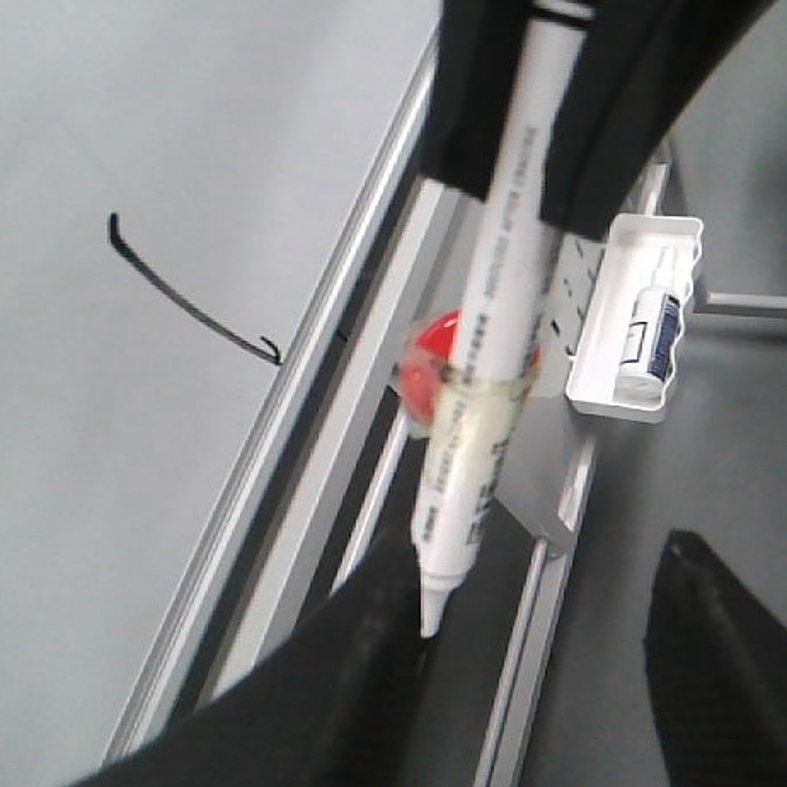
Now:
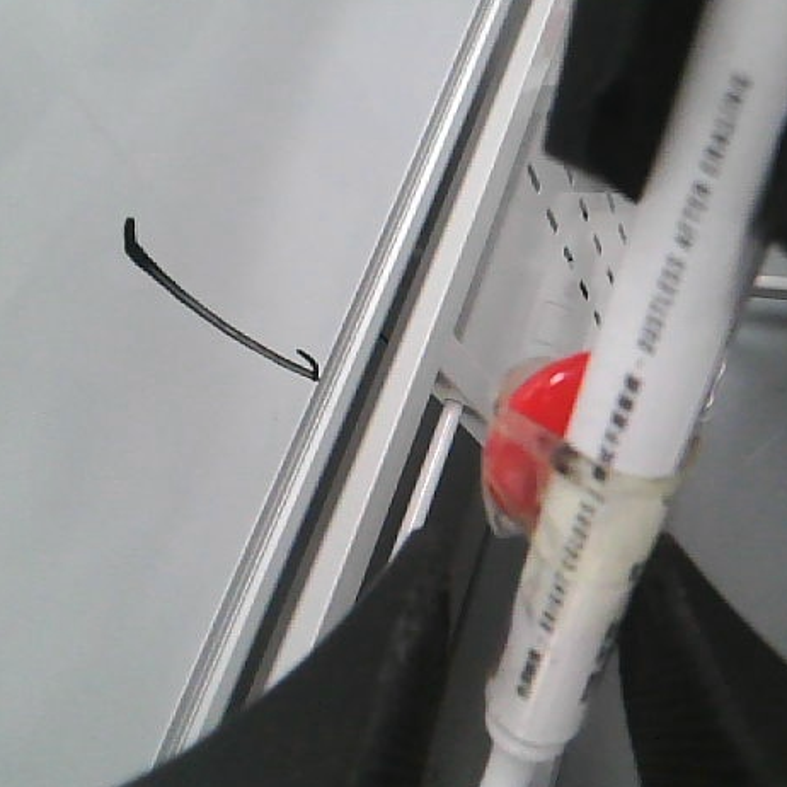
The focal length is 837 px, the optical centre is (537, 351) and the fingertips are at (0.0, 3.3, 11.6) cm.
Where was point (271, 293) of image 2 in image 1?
[240, 287]
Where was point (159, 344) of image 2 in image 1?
[137, 325]
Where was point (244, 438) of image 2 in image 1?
[211, 414]
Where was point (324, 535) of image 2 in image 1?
[282, 521]
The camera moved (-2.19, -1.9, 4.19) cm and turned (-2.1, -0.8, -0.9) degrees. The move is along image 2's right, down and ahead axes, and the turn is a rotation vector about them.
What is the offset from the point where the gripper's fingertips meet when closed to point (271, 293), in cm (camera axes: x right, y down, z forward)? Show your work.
Same point in image 1: (240, 287)
Lens distortion: small
With the camera's turn undone = (240, 287) rotated by (2.1, 0.8, 0.9) degrees = (253, 252)
Shift in y = 252 − 293 = -41 px
Pixels from centre = 252 − 351 = -99 px
Depth = (focal length × move down − pixels from centre × move ahead) ÷ shift = (837 × (-1.9) − (-99) × 4.19) ÷ (-41) = (-1590.3 − (-414.81)) ÷ (-41) = -1175.49 ÷ (-41) = 28.7 cm
Right of the camera = (x − centre x) × depth ÷ focal length = (271 − 537) × 28.7 ÷ 837 = -9.1 cm
Down from the camera = (y − centre y) × depth ÷ focal length = (293 − 351) × 28.7 ÷ 837 = -2.0 cm
From the fingertips = (right, down, depth) − fingertips = (-9.1, -2.0, 28.7) − (0.0, 3.3, 11.6) = (-9.1, -5.3, 17.1) cm
Between the fingers? no
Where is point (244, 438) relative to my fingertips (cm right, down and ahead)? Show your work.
Same point in image 1: (211, 414)
Lens distortion: small
With the camera's turn undone = (211, 414) rotated by (2.1, 0.8, 0.9) degrees = (224, 378)
Shift in y = 378 − 438 = -60 px
Pixels from centre = 378 − 351 = 27 px
Depth = (focal length × move down − pixels from centre × move ahead) ÷ shift = (837 × (-1.9) − 27 × 4.19) ÷ (-60) = (-1590.3 − 113.13) ÷ (-60) = -1703.43 ÷ (-60) = 28.4 cm
Right of the camera = (x − centre x) × depth ÷ focal length = (244 − 537) × 28.4 ÷ 837 = -9.9 cm
Down from the camera = (y − centre y) × depth ÷ focal length = (438 − 351) × 28.4 ÷ 837 = 3.0 cm
From the fingertips = (right, down, depth) − fingertips = (-9.9, 3.0, 28.4) − (0.0, 3.3, 11.6) = (-9.9, -0.3, 16.8) cm
Between the fingers? no
